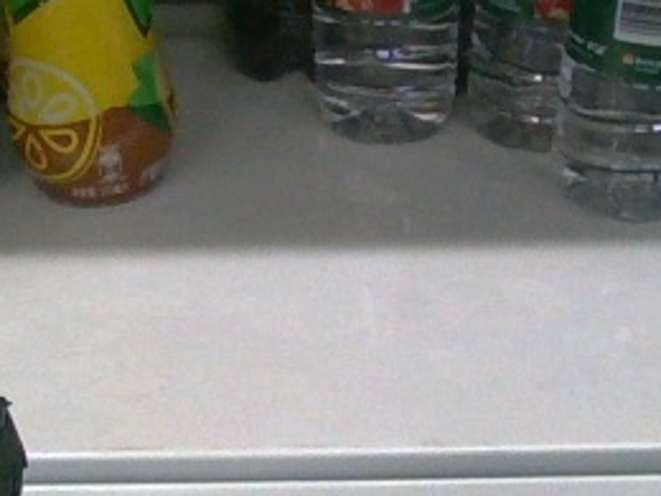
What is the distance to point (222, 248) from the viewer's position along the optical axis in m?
0.390

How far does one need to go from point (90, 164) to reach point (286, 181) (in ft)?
0.274

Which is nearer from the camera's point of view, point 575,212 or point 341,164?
point 575,212

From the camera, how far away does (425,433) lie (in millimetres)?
301

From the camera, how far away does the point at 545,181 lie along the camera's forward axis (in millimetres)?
433

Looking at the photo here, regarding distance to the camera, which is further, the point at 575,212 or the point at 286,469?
the point at 575,212

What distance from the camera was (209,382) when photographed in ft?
1.060

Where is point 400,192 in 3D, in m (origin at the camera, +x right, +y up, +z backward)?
(0.029, 0.023, -0.428)

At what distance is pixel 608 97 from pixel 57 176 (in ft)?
0.705

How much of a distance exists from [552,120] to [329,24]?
10.6 cm

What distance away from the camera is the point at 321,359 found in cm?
33.2

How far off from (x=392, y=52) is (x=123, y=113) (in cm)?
12.1

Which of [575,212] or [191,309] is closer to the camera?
[191,309]

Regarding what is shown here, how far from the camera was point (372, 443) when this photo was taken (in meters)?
0.298

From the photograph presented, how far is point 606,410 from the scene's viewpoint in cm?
31.0

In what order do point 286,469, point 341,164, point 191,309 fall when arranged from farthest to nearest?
point 341,164 > point 191,309 > point 286,469

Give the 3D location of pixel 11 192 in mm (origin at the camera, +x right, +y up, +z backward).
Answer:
(-133, 23, -426)

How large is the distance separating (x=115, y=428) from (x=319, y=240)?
0.397 ft

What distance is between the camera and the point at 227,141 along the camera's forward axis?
46.9 cm

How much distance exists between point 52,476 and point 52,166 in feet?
0.479

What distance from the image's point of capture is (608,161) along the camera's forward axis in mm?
393

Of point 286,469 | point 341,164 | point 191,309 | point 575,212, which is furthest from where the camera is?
point 341,164

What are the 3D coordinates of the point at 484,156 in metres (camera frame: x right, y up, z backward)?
(0.068, 0.041, -0.455)
